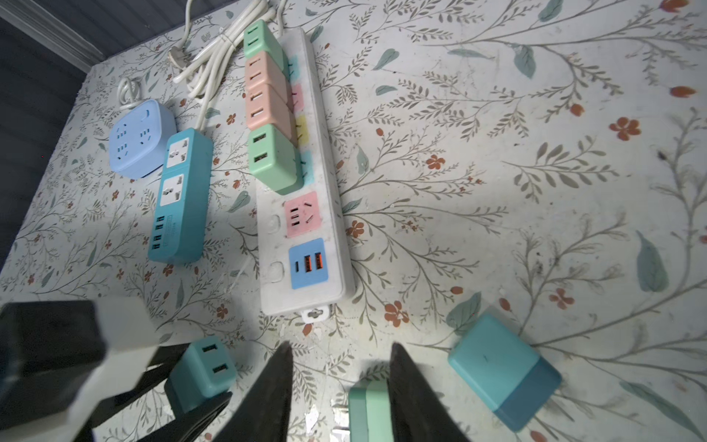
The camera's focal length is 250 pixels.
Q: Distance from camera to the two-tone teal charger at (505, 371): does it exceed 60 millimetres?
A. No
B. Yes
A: B.
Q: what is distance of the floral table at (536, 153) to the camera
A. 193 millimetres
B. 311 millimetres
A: A.
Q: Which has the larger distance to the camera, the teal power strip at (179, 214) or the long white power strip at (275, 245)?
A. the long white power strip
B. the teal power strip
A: B.
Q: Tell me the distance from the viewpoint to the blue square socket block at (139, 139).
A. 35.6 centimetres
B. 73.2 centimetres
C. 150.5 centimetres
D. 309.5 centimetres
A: A.
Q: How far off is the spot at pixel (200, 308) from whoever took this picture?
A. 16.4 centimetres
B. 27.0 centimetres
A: B.
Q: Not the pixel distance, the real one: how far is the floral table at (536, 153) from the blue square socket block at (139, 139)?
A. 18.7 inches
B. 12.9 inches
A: A.
